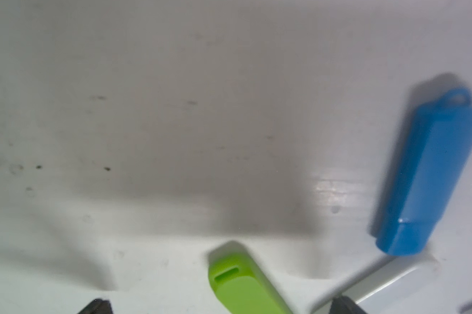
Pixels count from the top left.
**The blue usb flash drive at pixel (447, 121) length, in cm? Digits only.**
5.4

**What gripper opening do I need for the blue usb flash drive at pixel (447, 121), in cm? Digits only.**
1.8

